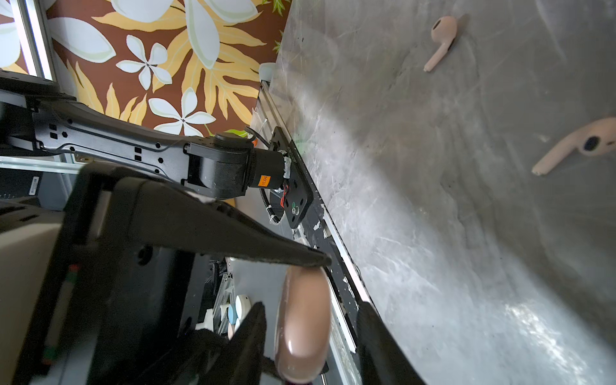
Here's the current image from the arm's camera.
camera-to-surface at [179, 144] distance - 11.4 in.
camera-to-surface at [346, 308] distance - 9.4 in.
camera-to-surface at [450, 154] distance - 6.1 in.
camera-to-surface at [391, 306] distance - 7.4 in.
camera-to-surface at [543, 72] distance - 4.6 in.
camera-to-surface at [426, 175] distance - 6.7 in.
